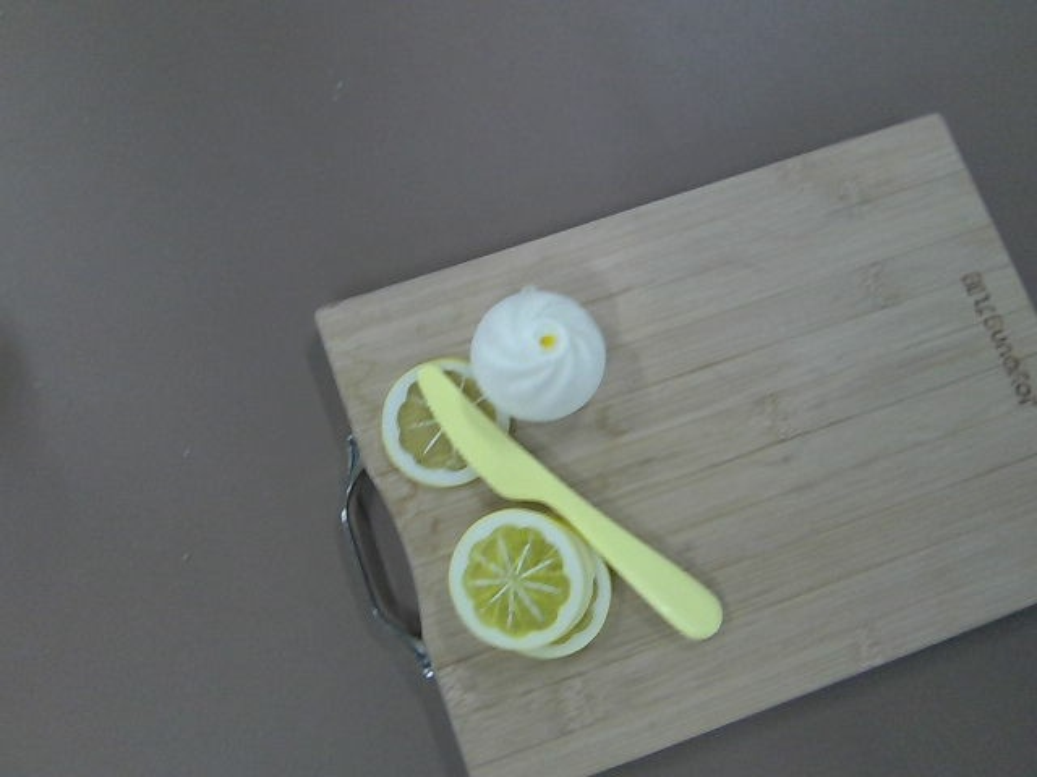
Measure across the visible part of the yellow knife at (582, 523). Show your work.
True size ≈ 16.8 cm
Opposite edges: (421, 392), (714, 632)
Size in pixels = √((714 - 421)² + (632 - 392)²) = 379 px
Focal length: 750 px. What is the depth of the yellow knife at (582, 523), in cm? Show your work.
Depth = focal length · true size / size in pixels = 750 · 16.8 / 379 = 33.2 cm
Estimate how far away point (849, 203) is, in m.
0.375
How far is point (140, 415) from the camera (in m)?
0.357
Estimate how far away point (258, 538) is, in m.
0.349
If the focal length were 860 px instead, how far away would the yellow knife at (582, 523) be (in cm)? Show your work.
Depth = focal length · true size / size in pixels = 860 · 16.8 / 379 = 38.1 cm
